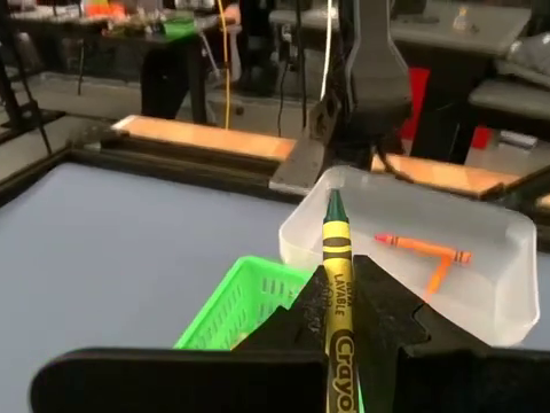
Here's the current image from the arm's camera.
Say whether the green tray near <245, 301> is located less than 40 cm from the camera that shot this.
Yes
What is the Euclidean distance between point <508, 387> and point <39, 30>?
213.6 cm
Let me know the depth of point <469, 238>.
33.4 cm
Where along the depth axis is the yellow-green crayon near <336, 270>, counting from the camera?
9.4 cm
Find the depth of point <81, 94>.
311.3 cm
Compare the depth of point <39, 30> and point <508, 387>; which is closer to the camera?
Point <508, 387>
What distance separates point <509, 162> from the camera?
202.6 cm
